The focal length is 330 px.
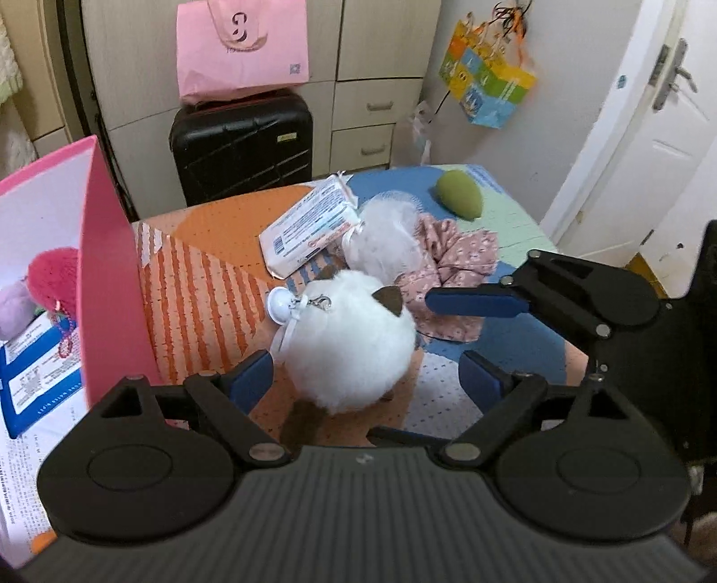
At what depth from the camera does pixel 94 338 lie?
0.344 feet

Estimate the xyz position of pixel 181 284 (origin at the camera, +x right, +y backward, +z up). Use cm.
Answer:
(-14.5, -24.1, -0.6)

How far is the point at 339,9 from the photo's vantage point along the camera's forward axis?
718 mm

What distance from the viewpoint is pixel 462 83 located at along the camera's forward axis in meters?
0.759

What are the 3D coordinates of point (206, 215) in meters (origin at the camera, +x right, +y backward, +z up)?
(-0.147, -0.289, 0.057)

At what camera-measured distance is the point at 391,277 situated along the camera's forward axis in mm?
236

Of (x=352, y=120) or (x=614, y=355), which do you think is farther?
(x=352, y=120)

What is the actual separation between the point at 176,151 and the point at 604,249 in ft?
4.641

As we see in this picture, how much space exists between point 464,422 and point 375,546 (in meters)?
0.193

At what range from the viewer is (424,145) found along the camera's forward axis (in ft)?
3.567

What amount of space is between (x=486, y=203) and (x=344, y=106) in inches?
32.46

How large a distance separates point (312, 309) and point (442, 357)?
0.112m

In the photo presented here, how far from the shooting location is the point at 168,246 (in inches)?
10.23

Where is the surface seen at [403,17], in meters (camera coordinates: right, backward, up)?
(0.128, -0.807, 0.808)

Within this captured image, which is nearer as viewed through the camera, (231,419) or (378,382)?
(231,419)

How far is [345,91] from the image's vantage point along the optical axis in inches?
37.72

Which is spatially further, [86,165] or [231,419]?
[86,165]

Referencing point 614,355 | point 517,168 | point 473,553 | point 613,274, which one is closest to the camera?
point 473,553

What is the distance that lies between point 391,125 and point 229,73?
0.683m

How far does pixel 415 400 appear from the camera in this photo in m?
0.211

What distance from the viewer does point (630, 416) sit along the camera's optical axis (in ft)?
0.186

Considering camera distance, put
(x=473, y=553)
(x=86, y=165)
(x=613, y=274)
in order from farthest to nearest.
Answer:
(x=86, y=165) > (x=613, y=274) > (x=473, y=553)

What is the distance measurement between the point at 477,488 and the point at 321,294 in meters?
0.140
